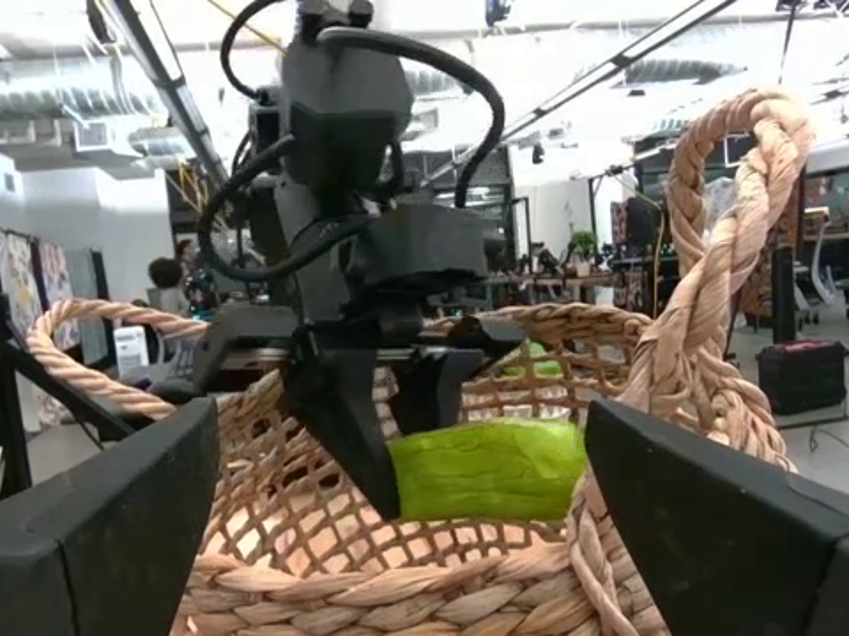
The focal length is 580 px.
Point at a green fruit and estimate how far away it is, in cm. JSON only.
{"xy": [494, 469], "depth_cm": 22.1}
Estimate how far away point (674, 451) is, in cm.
8.2
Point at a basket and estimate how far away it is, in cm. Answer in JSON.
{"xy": [305, 590], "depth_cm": 15.2}
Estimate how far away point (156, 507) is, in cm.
7.9
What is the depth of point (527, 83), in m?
4.908
